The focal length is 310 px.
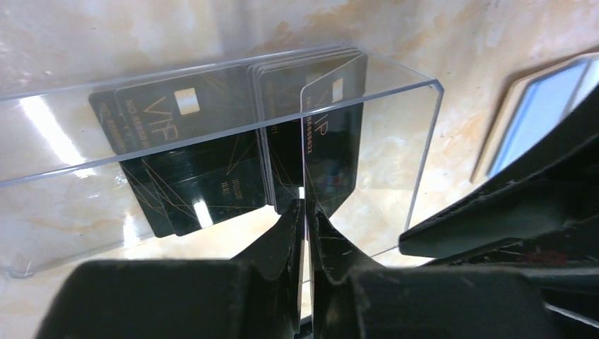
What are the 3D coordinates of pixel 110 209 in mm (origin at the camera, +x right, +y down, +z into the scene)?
(-99, 20, 155)

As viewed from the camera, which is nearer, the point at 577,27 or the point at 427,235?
the point at 427,235

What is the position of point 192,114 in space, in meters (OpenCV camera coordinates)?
(-0.053, -0.026, 0.143)

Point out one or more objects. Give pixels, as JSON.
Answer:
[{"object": "clear plastic box", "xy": [396, 141]}]

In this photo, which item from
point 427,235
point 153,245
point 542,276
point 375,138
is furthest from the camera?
point 375,138

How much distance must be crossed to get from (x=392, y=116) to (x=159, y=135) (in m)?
0.138

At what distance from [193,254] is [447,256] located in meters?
0.150

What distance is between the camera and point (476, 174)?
10.82 inches

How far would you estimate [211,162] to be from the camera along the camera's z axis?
154mm

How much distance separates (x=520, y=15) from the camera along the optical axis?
0.630 feet

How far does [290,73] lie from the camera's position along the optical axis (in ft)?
0.497

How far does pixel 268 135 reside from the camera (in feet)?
0.503

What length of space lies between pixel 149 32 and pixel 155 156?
2.13 inches

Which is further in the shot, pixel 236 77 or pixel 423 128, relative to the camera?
pixel 423 128

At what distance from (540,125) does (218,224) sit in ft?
0.893

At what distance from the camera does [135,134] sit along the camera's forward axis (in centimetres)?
13.8

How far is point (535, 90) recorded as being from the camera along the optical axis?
22.3cm

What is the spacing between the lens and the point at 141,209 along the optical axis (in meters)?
0.162
